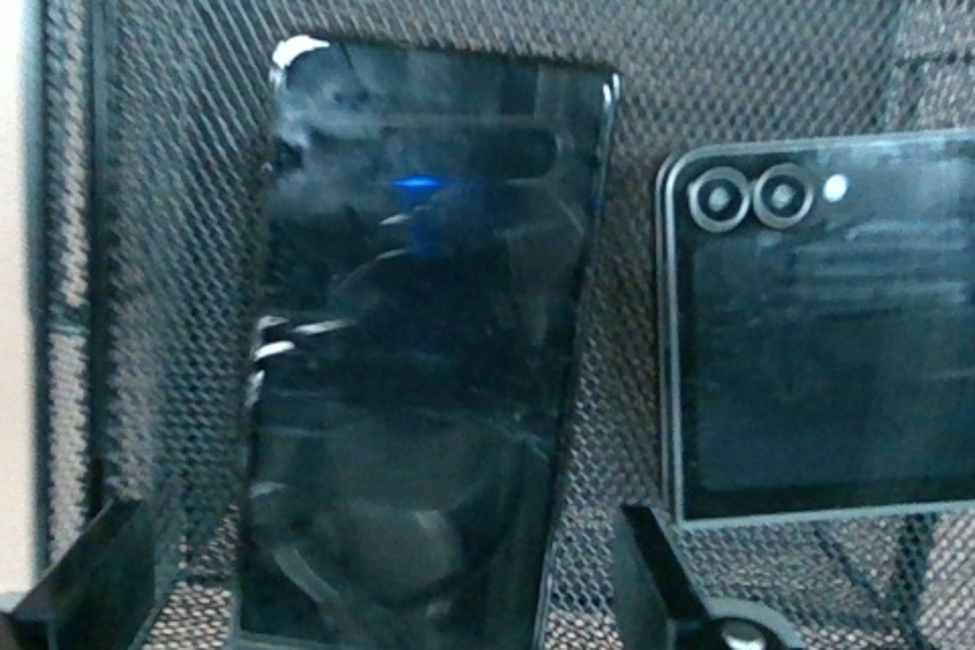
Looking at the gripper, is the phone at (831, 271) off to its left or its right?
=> right
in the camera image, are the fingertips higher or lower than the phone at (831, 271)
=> lower
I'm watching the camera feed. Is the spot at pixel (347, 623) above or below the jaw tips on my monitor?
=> below
